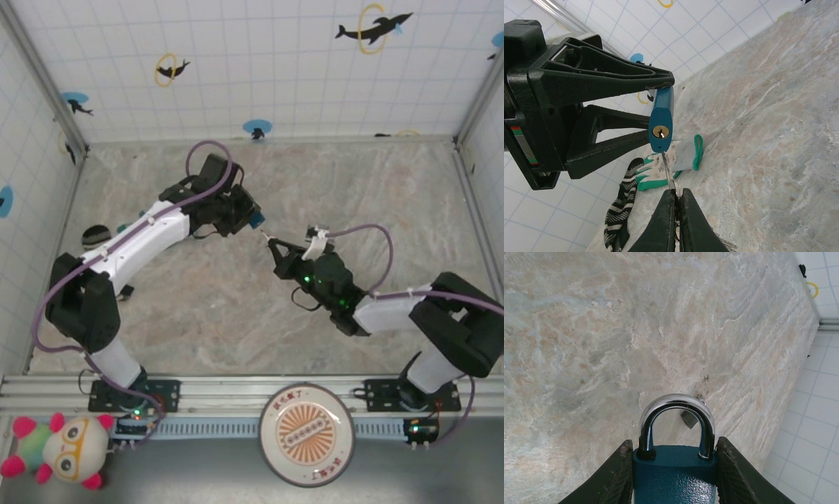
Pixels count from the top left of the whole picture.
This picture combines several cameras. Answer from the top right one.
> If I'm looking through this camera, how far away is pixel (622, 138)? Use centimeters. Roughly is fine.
15
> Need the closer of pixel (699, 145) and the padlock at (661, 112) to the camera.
padlock at (661, 112)
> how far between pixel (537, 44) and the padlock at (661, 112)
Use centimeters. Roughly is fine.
8
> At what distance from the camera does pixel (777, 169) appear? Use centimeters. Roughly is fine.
24
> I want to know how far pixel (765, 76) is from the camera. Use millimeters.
362
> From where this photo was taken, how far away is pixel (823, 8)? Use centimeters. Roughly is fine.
34
